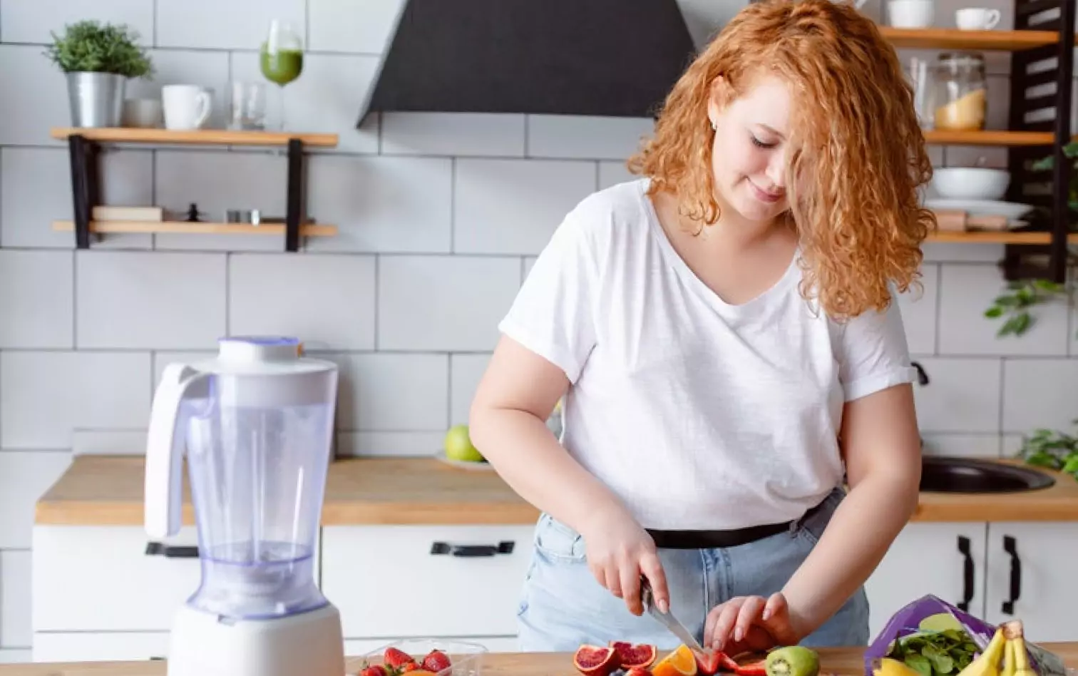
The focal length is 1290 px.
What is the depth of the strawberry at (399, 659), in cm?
110.2
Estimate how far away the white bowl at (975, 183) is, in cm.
261.3
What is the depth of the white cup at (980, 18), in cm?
256.4
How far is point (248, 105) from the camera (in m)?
2.439
